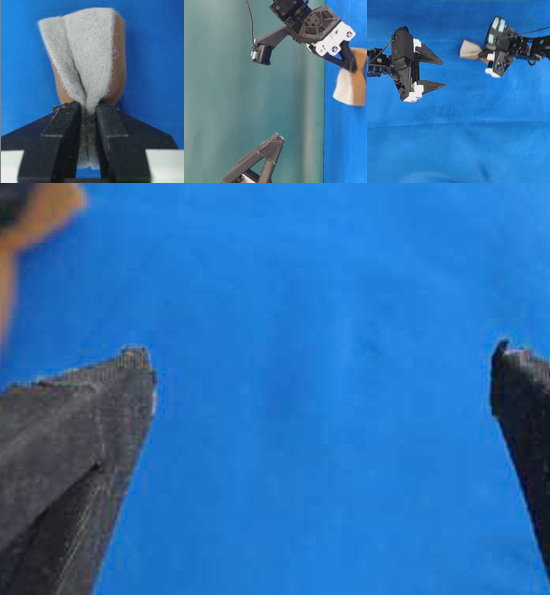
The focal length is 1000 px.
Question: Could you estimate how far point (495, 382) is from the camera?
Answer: Roughly 163 millimetres.

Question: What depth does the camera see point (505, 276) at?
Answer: Roughly 356 millimetres.

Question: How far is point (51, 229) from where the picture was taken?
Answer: Roughly 349 millimetres.

